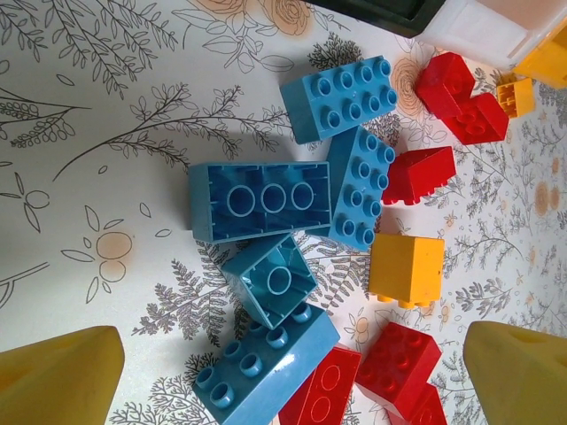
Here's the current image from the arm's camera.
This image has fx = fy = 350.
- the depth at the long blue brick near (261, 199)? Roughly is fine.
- The camera is 148 millimeters from the long blue brick near (261, 199).
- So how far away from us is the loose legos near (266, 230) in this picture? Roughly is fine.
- It's roughly 151 millimeters from the lens.
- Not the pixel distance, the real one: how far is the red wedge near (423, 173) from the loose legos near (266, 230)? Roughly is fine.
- It's about 107 millimeters.
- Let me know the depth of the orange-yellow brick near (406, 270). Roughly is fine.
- About 201 millimeters.
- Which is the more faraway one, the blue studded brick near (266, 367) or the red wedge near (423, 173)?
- That's the red wedge.
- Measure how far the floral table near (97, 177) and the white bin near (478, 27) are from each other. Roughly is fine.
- Approximately 232 millimeters.
